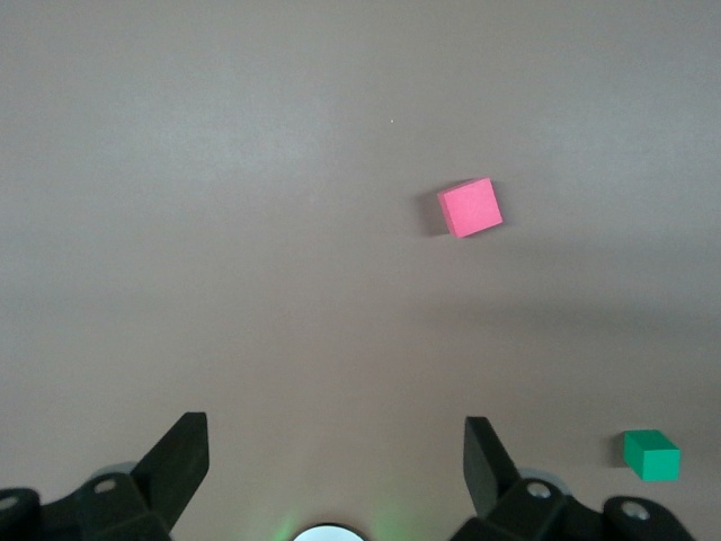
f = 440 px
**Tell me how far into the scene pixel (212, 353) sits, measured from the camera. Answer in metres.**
Approximately 0.660 metres.

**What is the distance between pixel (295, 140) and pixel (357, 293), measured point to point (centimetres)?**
Approximately 22.9 centimetres.

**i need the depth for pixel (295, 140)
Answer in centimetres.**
Approximately 59.1 centimetres.

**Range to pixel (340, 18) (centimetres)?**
Approximately 55.8 centimetres.

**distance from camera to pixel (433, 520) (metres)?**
Approximately 0.704 metres.

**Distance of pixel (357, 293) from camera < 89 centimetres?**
Yes.

